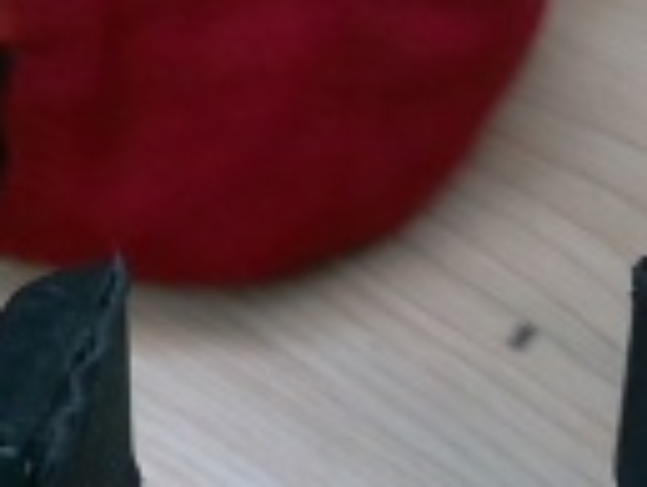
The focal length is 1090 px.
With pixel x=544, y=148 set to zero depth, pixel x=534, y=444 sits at -1.8 inches.
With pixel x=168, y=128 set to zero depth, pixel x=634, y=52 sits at 1.9 inches.
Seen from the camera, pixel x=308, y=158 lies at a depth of 8.2 inches.
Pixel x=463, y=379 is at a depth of 8.0 inches.
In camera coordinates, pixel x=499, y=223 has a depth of 8.9 inches.
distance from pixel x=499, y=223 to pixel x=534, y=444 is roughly 2.0 inches
